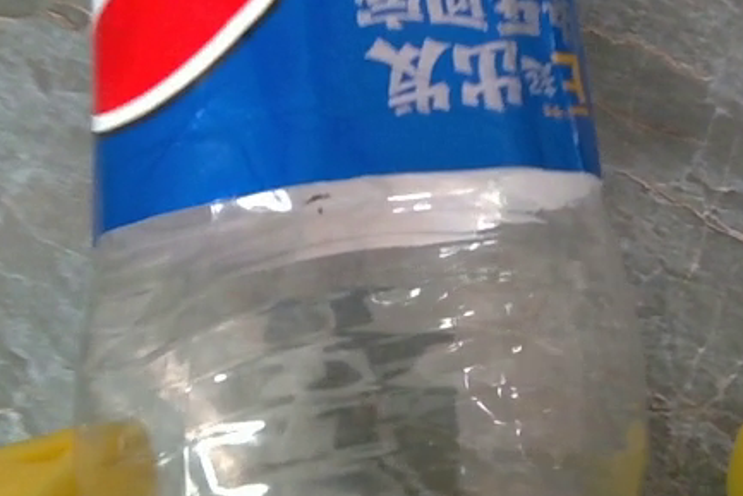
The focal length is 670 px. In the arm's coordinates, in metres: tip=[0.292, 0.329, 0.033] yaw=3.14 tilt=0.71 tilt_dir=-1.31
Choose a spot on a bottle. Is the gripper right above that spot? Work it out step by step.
Bottle: pixel (366, 344)
Spot straight below the gripper: (461, 440)
Offset right in the image ≈ -0.001 m
Offset up in the image ≈ 0.014 m
Image right, in the arm's axes = (cos(yaw), sin(yaw)) = (cos(3.14), sin(3.14)) = (-1.000, 0.002)
Image up, in the arm's axes = (-sin(yaw), cos(yaw)) = (-0.002, -1.000)
Move = offset right × image right + offset up × image up = -0.001 × (-1.000, 0.002) + 0.014 × (-0.002, -1.000) = (0.001, -0.014) m
New position = tip + move = (0.292, 0.329) + (0.001, -0.014) = (0.293, 0.315) m
Length of the move = √(0.001² + (-0.014)²) = 0.014 m
Lined up (within 0.02 m)? 0.014 < 0.02, so yes
